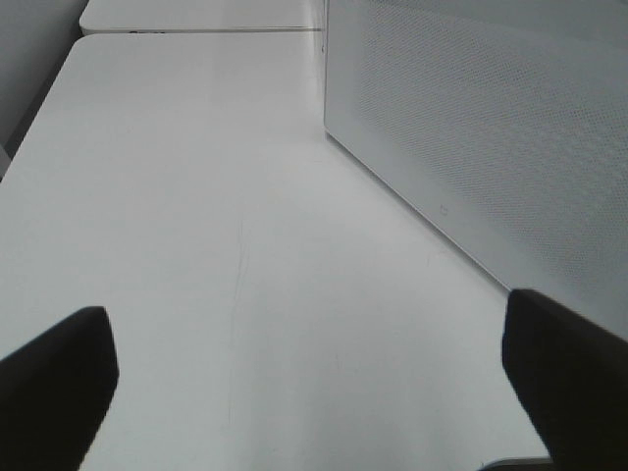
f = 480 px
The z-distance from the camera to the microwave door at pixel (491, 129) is three hundred forty-six millimetres.
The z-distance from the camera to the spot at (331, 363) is three hundred seventy-one millimetres.
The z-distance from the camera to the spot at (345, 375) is three hundred sixty-five millimetres.
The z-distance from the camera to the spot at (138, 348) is three hundred eighty-one millimetres.
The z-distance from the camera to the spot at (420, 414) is three hundred forty-six millimetres.
